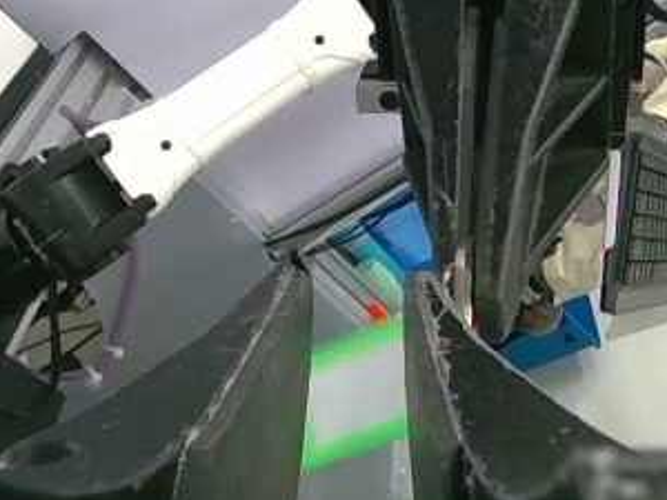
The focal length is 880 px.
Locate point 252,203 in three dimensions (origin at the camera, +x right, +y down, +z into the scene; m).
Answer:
(-0.086, -0.051, 0.946)

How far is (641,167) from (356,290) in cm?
42.4

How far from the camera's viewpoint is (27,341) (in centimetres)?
64.2

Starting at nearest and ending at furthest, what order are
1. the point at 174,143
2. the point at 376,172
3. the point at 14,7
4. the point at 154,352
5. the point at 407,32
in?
the point at 407,32
the point at 174,143
the point at 154,352
the point at 14,7
the point at 376,172

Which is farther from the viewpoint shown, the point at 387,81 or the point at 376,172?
the point at 376,172

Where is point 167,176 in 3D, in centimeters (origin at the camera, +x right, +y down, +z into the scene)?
(-10.3, -4.7, 55.4)

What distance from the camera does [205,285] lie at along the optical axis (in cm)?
83.2

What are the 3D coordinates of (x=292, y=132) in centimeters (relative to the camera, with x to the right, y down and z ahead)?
(-4.1, -12.1, 89.4)

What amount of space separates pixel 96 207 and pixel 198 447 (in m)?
0.488

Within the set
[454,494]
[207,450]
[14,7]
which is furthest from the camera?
[14,7]

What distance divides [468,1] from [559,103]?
0.034 metres

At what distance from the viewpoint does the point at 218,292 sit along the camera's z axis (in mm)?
842

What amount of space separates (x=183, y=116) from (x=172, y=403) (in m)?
0.482

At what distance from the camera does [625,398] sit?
258.8 centimetres

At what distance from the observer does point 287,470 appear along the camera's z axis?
0.121m

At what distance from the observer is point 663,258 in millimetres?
770

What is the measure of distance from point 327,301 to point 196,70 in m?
0.294

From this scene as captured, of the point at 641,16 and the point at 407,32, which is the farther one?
the point at 641,16

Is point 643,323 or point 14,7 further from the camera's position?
point 14,7

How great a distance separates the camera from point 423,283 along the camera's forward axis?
0.132 m

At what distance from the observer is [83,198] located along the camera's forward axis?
21.34 inches

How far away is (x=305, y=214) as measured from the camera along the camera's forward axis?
95.3 centimetres

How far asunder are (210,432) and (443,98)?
0.119m
